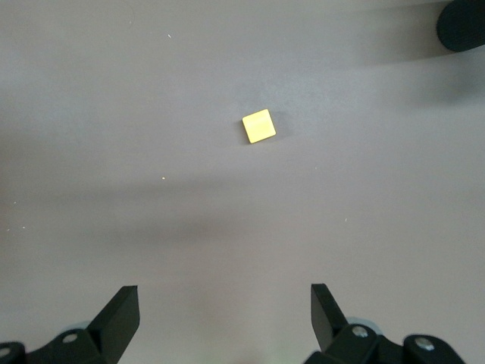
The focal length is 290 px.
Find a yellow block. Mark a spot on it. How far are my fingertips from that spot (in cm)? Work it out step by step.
Where the fingertips would meet: at (225, 290), depth ≈ 16.4 cm
Yellow block: at (259, 126), depth ≈ 55.0 cm
Forward = object depth - fingertip depth = 55.0 - 16.4 = 38.6 cm
Right of the fingertips ≈ 3.9 cm
Down from the fingertips ≈ -16.6 cm
Total distance = √(forward² + right² + down²) = √(38.6² + 3.9² + (-16.6)²) = 42.2 cm
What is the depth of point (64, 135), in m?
0.584
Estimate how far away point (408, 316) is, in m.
0.668
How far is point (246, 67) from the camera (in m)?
0.568
